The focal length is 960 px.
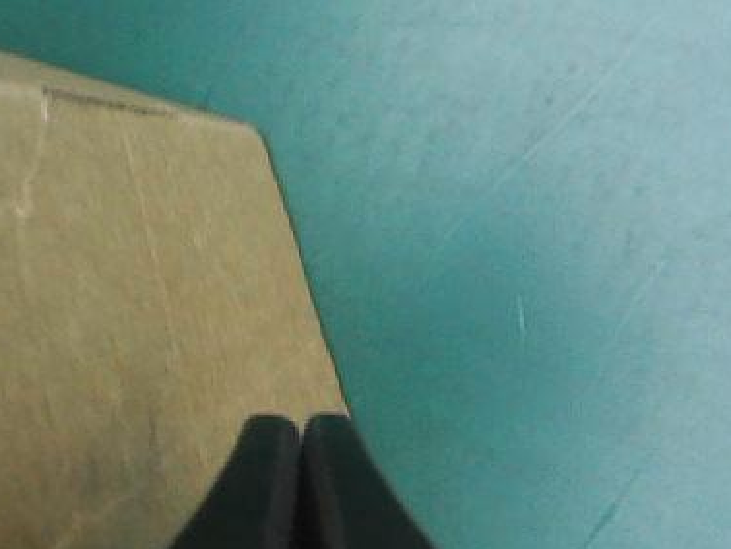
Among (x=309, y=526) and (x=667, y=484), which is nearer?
(x=309, y=526)

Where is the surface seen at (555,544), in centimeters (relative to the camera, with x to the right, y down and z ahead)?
(4.7, 6.7, 25.0)

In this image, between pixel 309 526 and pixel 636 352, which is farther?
pixel 636 352

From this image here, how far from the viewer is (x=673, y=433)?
0.802 ft

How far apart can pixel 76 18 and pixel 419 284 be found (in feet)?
0.39

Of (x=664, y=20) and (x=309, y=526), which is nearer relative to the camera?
(x=309, y=526)

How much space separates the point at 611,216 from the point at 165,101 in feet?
0.39

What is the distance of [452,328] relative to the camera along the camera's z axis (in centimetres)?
24.9

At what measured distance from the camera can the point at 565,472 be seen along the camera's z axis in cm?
24.8

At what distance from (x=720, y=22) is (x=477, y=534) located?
14.0cm

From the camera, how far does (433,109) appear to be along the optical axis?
24.7 centimetres

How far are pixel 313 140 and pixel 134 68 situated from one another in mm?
54

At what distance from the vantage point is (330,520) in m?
0.09

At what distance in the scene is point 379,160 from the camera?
0.25 meters

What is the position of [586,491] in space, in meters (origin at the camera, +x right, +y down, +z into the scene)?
(0.055, 0.054, 0.248)

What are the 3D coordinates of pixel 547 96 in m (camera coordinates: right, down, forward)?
(0.045, -0.045, 0.243)

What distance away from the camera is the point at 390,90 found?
0.25 meters

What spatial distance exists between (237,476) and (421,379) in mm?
153

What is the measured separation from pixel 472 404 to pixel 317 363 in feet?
0.14

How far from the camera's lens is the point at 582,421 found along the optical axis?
0.25 meters

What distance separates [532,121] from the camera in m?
0.24
